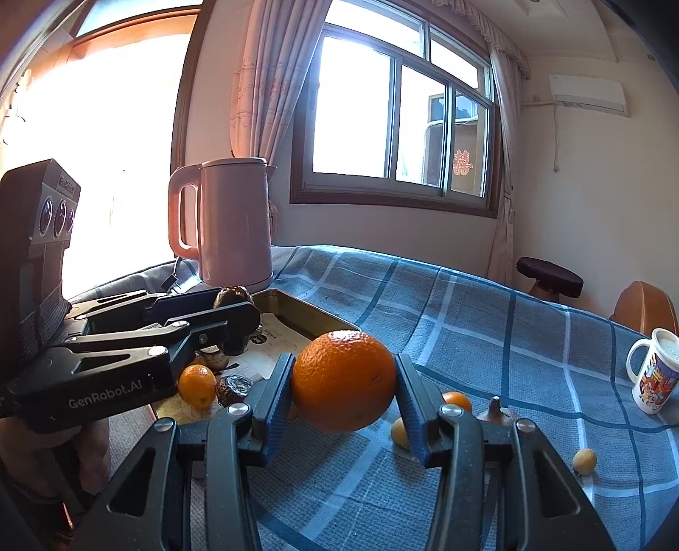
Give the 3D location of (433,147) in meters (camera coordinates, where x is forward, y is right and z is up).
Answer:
(1.533, 0.630, 1.008)

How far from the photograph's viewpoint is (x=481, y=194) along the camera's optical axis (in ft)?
6.251

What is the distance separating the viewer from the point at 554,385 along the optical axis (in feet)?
0.747

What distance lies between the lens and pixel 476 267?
2.064 m

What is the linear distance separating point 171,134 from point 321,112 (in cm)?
73.9

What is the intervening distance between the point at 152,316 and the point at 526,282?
96.99 inches

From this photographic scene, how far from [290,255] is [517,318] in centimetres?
42.9

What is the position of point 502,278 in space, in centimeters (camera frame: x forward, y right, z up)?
(204.0, 144.9, 12.6)

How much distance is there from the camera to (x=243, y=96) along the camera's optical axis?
766mm

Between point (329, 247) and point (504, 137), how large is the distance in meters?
2.154

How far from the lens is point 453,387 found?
0.239 m

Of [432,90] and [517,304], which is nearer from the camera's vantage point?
[517,304]

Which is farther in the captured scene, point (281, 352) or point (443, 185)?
point (443, 185)

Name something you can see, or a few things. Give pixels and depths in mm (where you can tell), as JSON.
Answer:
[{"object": "white printed mug", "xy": [654, 373]}, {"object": "small yellow fruit", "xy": [585, 461]}, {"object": "tin", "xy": [306, 312], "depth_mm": 303}]

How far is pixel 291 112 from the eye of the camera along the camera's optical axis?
34.21 inches

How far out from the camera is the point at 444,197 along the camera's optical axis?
1677 millimetres

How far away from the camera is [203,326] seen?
0.112 meters

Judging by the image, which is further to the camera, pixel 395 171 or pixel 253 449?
pixel 395 171
